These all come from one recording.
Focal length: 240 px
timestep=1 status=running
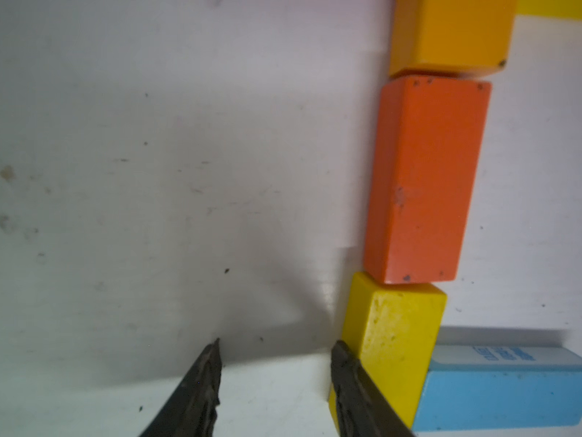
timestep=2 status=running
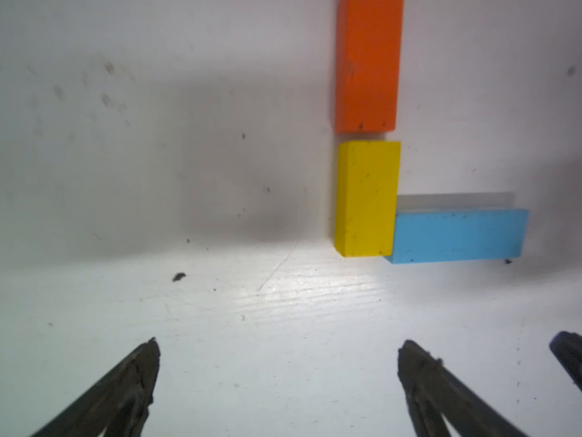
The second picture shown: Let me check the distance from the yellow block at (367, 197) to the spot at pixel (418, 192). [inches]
1.6 in.

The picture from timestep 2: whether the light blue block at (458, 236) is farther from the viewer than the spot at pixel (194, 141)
Yes.

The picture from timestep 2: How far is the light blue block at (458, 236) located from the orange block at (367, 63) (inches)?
4.2 in.

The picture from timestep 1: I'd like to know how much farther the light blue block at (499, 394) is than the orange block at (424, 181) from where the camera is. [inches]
1.2 in.

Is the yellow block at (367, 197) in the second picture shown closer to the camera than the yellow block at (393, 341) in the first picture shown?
No.

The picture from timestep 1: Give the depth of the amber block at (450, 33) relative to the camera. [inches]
2.7 in.

